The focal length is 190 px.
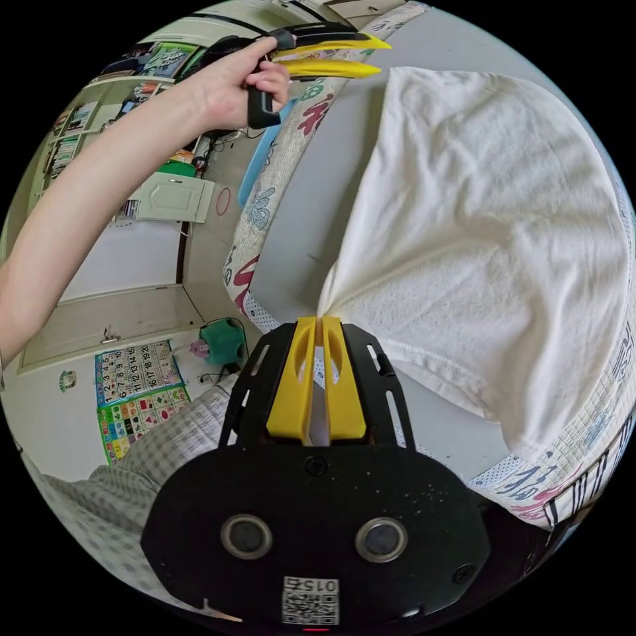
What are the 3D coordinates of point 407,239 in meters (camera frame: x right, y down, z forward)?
(0.089, -0.089, 0.172)

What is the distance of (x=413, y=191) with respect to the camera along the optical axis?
158 millimetres

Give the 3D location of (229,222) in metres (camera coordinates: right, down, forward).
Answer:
(-0.709, -0.788, 1.231)

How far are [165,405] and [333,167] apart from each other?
1489 mm

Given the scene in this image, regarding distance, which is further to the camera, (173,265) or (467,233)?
(173,265)

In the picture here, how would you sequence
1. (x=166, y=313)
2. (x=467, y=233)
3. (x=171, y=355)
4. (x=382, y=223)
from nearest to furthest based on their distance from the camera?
(x=467, y=233) → (x=382, y=223) → (x=171, y=355) → (x=166, y=313)

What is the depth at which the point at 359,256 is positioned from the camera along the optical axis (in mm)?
194

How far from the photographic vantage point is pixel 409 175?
0.514 feet

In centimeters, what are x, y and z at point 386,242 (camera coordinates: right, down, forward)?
(7.0, -8.9, 18.3)

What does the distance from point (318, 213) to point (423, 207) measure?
14.1cm

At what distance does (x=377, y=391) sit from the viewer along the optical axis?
0.07 meters

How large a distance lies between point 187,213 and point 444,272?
1995 mm

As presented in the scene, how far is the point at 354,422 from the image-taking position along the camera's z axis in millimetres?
62

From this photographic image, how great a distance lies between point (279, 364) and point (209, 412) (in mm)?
331

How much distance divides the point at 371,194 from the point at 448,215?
88mm

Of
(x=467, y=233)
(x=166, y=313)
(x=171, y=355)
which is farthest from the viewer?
(x=166, y=313)

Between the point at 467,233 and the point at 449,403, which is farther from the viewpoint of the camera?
the point at 449,403

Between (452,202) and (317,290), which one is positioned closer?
(452,202)

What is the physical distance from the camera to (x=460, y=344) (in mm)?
164

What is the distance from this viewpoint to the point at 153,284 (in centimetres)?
181.3

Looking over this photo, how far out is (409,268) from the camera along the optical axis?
6.78 inches

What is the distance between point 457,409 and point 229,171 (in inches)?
75.70

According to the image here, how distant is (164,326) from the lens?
149.4 centimetres
